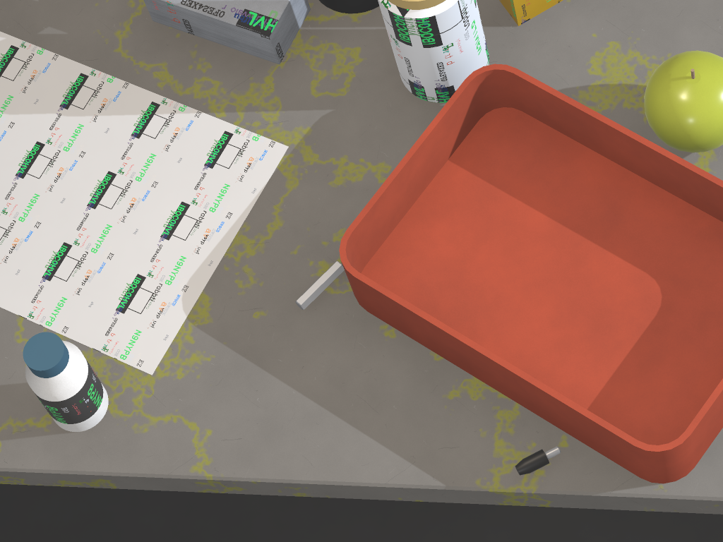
Input: What is the Euclidean distance between the surface at (635, 514) and the bin located at (556, 268)?
A. 1.94 m B. 0.88 m C. 0.40 m
Output: B.
Input: the depth at the surface at (505, 303)?
A. 1.77 m B. 2.91 m
Output: A.
Input: am i right that the surface at (635, 514) is further from camera than the bin located at (556, 268)
A. No B. Yes
Output: B.
